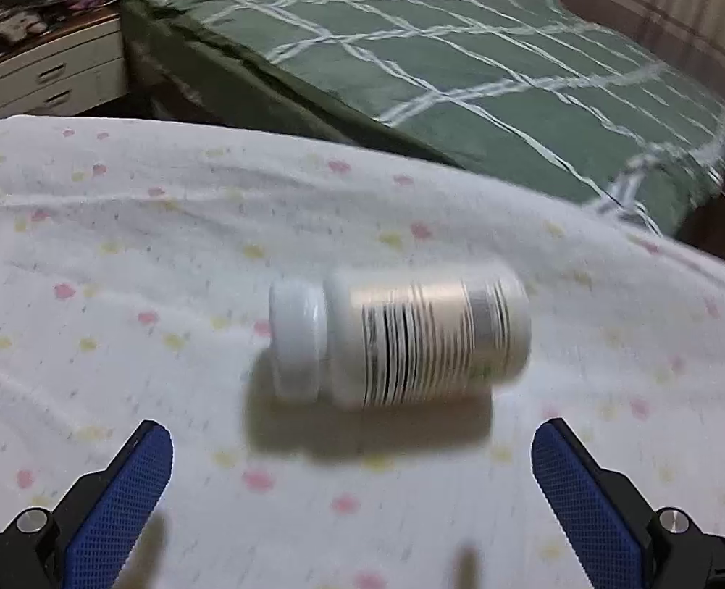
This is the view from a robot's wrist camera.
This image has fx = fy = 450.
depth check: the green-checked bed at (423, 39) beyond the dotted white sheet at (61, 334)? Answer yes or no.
Yes.

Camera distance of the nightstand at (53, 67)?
Depth: 1185 millimeters.

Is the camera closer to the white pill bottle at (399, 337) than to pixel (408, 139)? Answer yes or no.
Yes.

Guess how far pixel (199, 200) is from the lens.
Estimated at 201 millimeters.

